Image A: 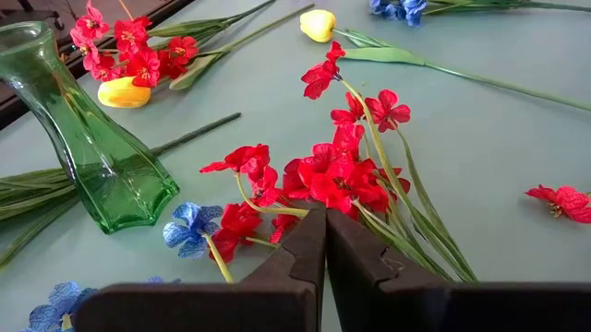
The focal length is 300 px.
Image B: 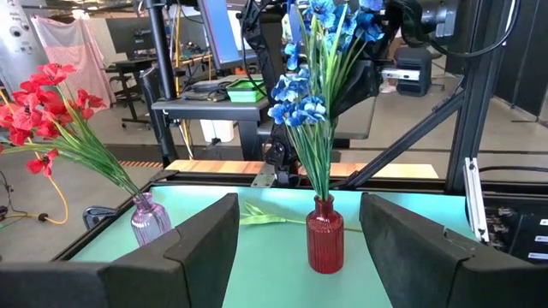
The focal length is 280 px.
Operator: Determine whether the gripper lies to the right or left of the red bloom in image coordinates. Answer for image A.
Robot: left
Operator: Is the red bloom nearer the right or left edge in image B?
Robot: left
